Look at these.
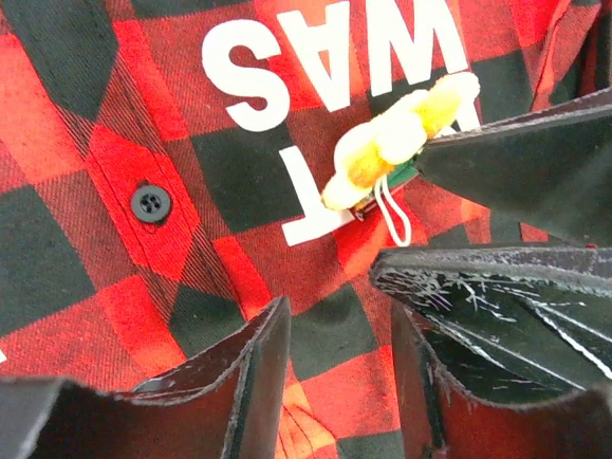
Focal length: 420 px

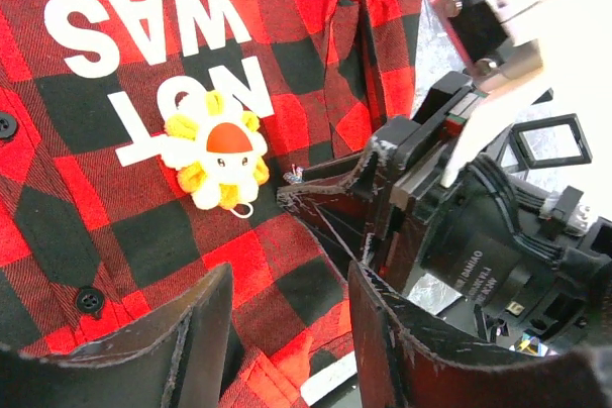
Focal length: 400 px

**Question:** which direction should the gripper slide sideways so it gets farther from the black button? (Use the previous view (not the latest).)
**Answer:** right

